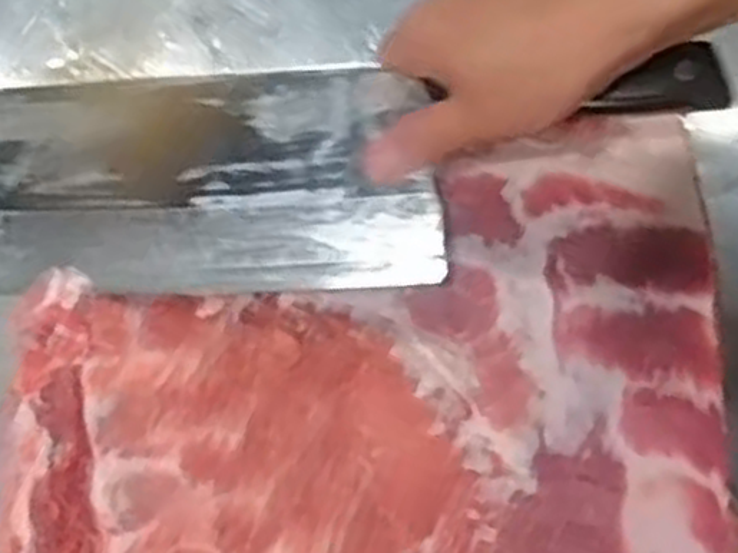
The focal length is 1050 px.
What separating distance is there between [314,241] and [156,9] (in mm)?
243

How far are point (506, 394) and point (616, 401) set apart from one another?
0.163 ft

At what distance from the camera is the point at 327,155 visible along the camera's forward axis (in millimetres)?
459

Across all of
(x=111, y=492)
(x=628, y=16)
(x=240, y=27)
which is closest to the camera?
(x=628, y=16)

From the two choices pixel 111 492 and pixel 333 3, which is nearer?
pixel 111 492

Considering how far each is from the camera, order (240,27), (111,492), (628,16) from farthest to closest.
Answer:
(240,27)
(111,492)
(628,16)

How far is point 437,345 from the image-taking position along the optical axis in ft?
1.580

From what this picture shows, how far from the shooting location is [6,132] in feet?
1.586

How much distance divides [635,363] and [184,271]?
20.8cm

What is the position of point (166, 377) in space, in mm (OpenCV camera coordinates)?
(-90, 45, 466)

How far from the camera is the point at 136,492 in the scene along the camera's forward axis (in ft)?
1.484

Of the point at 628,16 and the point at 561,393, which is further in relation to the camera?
the point at 561,393

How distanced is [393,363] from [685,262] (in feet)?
0.476

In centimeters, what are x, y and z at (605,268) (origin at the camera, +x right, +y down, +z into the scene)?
(11.0, -0.4, 49.1)

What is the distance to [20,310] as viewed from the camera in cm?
47.0

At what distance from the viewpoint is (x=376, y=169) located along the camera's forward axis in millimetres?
453

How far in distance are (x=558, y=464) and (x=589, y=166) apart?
5.55 inches

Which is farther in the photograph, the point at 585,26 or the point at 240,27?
the point at 240,27

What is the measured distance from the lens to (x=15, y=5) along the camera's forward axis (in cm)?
62.9

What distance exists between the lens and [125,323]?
0.467 meters

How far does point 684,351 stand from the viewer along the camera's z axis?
47.9 centimetres

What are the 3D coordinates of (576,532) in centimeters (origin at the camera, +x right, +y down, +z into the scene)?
(9.0, 11.1, 45.6)

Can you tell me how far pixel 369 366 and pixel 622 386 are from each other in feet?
0.378
